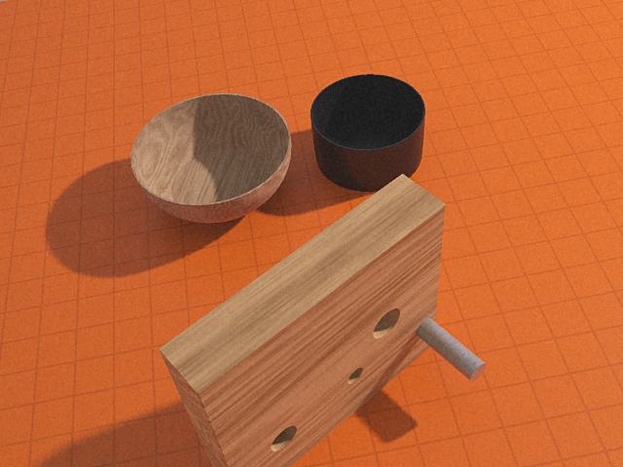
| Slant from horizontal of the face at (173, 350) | 0° |
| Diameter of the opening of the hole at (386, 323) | 2.3 cm |
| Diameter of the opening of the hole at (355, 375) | 1.3 cm |
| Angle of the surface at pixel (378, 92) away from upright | 1° |
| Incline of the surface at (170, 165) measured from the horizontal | 46° |
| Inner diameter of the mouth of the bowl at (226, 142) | 12.9 cm |
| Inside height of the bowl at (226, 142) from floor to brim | 4.5 cm |
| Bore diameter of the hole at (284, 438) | 2.0 cm |
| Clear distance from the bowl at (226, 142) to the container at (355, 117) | 2.0 cm |
